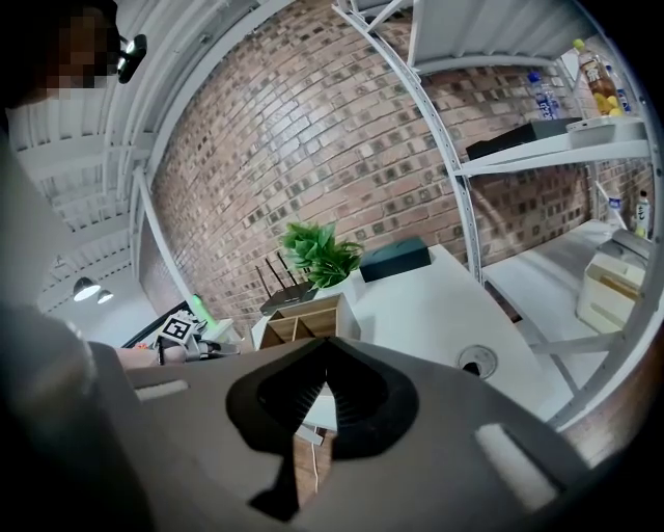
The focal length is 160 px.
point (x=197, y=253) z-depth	1081 millimeters
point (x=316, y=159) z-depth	577 millimeters
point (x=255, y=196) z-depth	725 millimeters
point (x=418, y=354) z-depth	227 millimeters
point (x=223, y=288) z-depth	1126 millimeters
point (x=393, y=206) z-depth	563 millimeters
